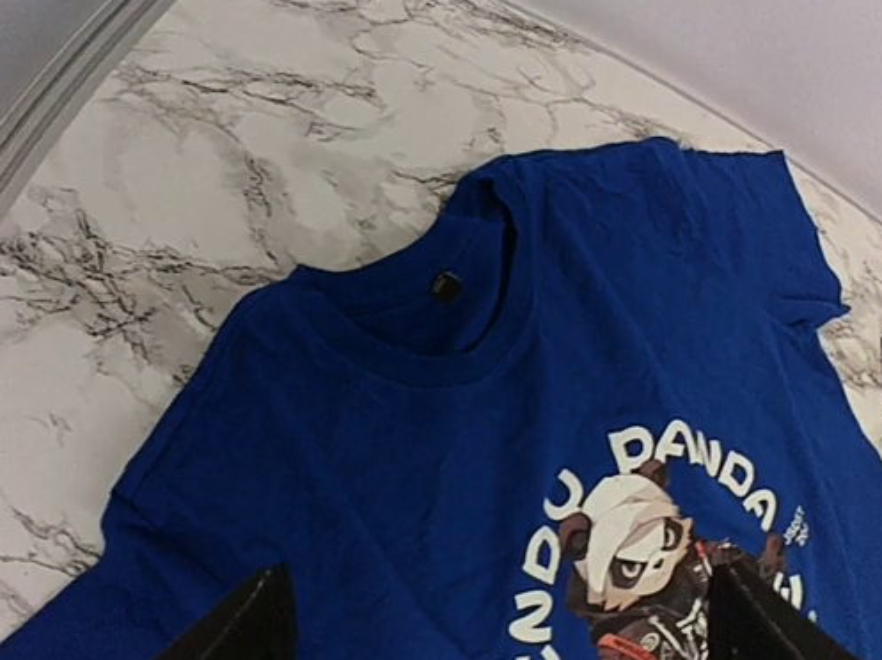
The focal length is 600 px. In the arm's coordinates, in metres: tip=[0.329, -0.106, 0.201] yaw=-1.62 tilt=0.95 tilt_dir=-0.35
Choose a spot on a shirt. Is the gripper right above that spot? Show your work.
Shirt: at (501, 439)
Going straight down, the gripper lands at: (346, 576)
Error right in the picture ≈ 0.079 m
Error up in the picture ≈ 0.073 m
Picture right, in the arm's axes = (cos(yaw), sin(yaw)) = (cos(-1.62), sin(-1.62)) = (-0.049, -0.999)
Picture up, in the arm's axes = (-sin(yaw), cos(yaw)) = (0.999, -0.049)
Move = error right × picture right + error up × picture up = 0.079 × (-0.049, -0.999) + 0.073 × (0.999, -0.049) = (0.069, -0.082) m
Goal = tip + move = (0.329, -0.106) + (0.069, -0.082) = (0.398, -0.188) m
Distance to move = √(0.069² + (-0.082)²) = 0.107 m
Lined up (within 0.02 m)? 0.107 ≥ 0.02, so no
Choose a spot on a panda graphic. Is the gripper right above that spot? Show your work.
Panda graphic: at (643, 563)
Going straight down, the gripper lands at: (346, 576)
Error right in the picture ≈ 0.163 m
Error up in the picture ≈ 0.004 m
Picture right, in the arm's axes = (cos(yaw), sin(yaw)) = (cos(-1.62), sin(-1.62)) = (-0.049, -0.999)
Picture up, in the arm's axes = (-sin(yaw), cos(yaw)) = (0.999, -0.049)
Move = error right × picture right + error up × picture up = 0.163 × (-0.049, -0.999) + 0.004 × (0.999, -0.049) = (-0.004, -0.163) m
Goal = tip + move = (0.329, -0.106) + (-0.004, -0.163) = (0.325, -0.269) m
Distance to move = √((-0.004)² + (-0.163)²) = 0.163 m
Lined up (within 0.02 m)? 0.163 ≥ 0.02, so no
